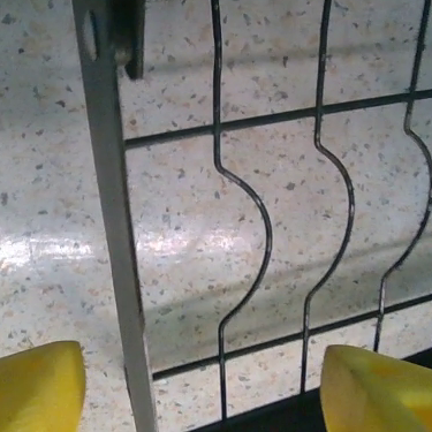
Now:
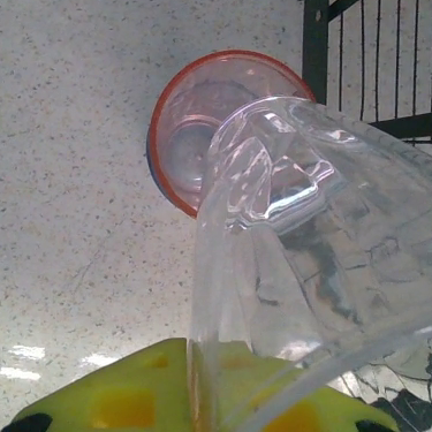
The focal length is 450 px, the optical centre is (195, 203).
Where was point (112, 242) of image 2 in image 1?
out of view
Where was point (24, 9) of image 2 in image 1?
out of view
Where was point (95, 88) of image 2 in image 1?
out of view
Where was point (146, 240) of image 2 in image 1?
out of view
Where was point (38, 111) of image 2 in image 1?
out of view
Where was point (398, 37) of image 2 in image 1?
out of view
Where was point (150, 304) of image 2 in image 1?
out of view
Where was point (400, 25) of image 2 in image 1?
out of view
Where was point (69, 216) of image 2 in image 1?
out of view
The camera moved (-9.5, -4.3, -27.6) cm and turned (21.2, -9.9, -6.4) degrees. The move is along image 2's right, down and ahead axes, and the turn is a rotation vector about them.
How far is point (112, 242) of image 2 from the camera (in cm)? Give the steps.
In image 1: out of view, so can't triangulate
Estimated depth: about 39.7 cm
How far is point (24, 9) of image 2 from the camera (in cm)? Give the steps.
In image 1: out of view, so can't triangulate
Estimated depth: about 37.2 cm
